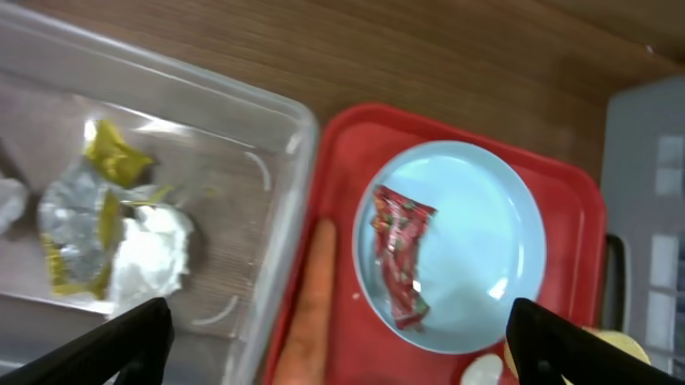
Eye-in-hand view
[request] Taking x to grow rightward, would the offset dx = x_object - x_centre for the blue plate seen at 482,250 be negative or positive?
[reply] Positive
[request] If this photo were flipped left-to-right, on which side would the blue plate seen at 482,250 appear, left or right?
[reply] Left
